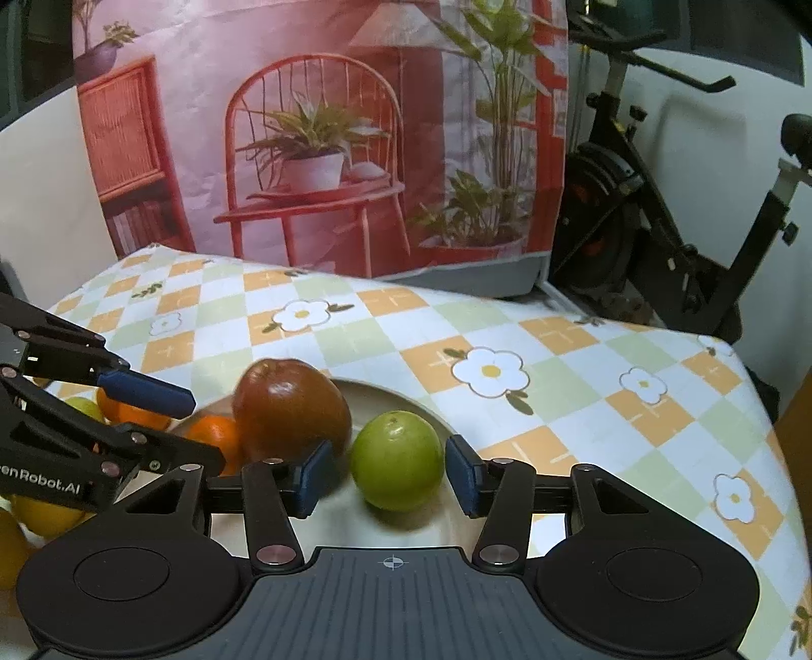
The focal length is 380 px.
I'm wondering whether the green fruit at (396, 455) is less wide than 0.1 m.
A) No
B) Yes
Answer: B) Yes
